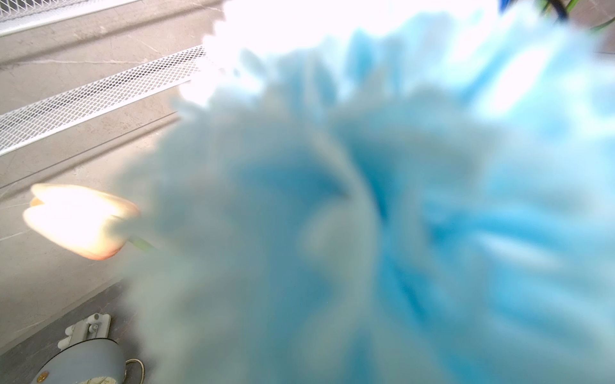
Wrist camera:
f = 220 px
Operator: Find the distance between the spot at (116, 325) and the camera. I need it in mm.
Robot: ~368 millimetres
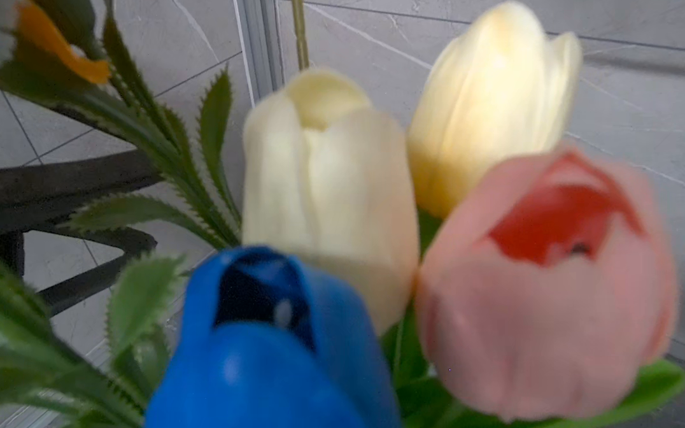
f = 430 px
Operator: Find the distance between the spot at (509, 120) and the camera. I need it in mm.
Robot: ~86 millimetres
